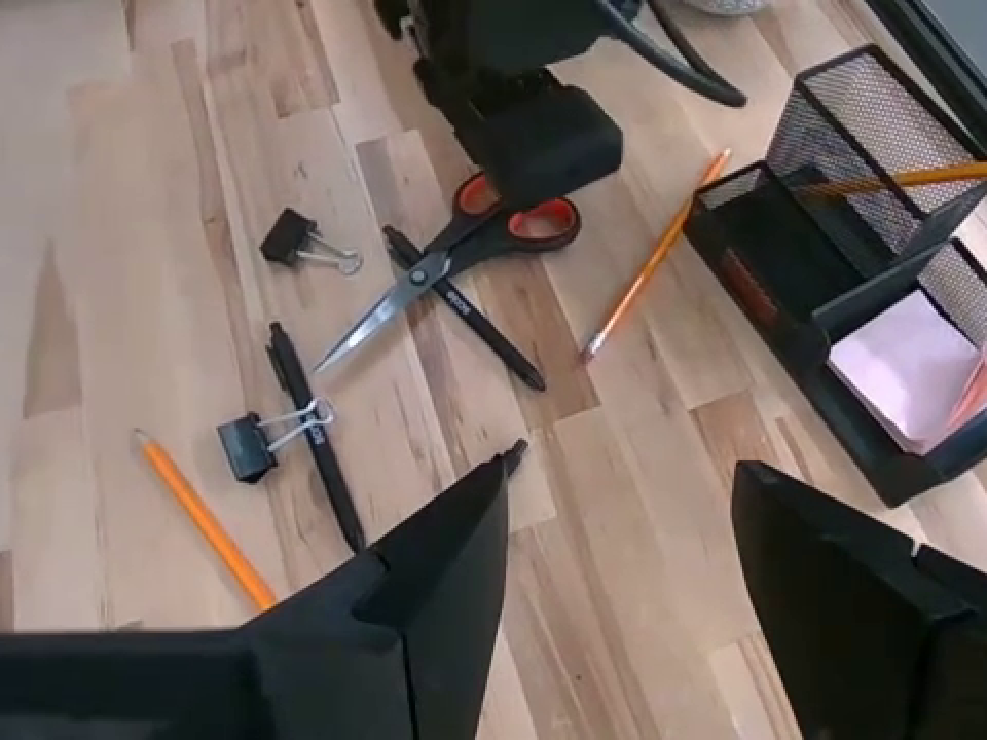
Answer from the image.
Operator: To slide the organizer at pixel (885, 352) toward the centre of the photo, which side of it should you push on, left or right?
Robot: right
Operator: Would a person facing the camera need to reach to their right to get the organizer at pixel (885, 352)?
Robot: no
